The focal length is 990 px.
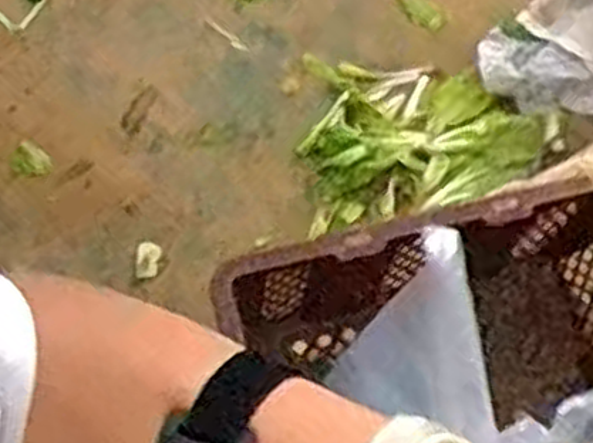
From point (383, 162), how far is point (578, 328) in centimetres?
59.6

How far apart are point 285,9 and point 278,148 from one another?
0.23 metres

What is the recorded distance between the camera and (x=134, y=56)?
4.818ft

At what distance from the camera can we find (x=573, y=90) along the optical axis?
1.48 m

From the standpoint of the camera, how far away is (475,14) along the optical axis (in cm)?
154.5

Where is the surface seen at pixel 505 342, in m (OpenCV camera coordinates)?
(0.185, 0.106, 0.920)

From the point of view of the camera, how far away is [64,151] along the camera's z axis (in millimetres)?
1424

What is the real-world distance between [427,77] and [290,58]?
208mm

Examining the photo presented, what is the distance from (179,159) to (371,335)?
98.8 centimetres

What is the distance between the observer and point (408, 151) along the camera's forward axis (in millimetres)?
1454

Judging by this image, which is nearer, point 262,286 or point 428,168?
point 262,286

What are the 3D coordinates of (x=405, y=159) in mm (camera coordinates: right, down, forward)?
(157, -91, 1452)

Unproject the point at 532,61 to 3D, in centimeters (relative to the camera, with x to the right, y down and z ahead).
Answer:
(34.4, -23.6, 146.6)

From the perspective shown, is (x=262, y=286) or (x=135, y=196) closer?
(x=262, y=286)

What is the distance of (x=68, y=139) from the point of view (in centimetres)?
143.1

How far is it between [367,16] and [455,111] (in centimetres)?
20.8

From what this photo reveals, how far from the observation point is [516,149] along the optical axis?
146.0 centimetres

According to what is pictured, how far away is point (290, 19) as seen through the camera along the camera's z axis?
152.1 centimetres

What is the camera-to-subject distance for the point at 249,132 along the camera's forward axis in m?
1.47

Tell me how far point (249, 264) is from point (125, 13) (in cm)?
85.3
